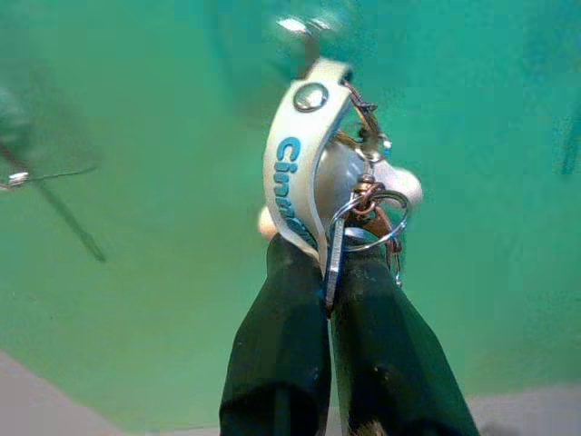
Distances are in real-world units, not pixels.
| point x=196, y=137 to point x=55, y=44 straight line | 4.8 centimetres |
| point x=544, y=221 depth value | 18.4 centimetres |
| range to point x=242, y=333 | 6.7 centimetres |
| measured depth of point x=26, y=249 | 16.7 centimetres |
